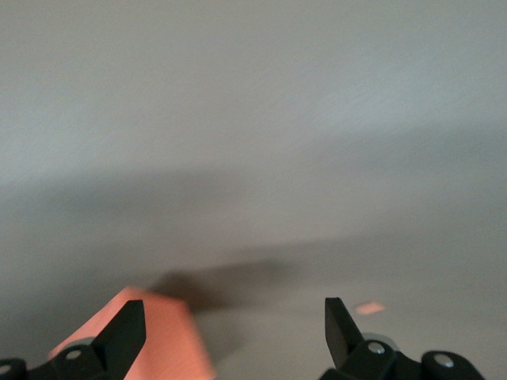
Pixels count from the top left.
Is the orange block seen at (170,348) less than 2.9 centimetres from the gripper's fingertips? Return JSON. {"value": false}
